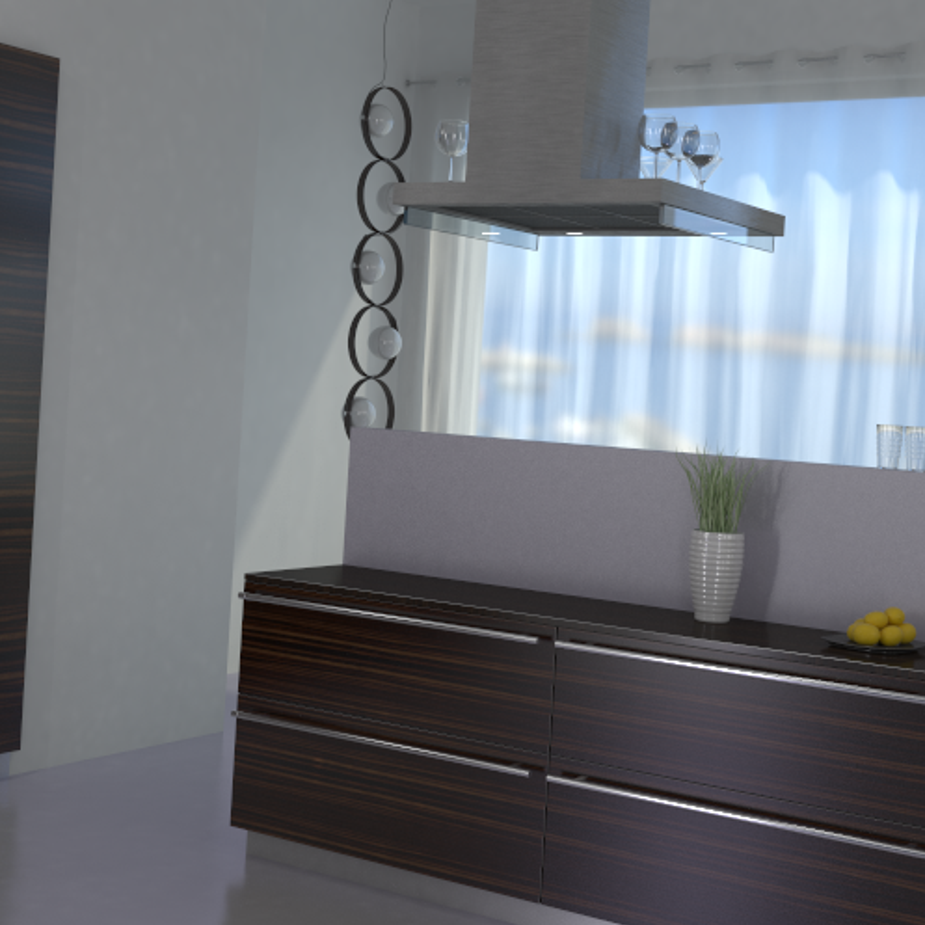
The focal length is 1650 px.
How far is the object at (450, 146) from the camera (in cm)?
543.8
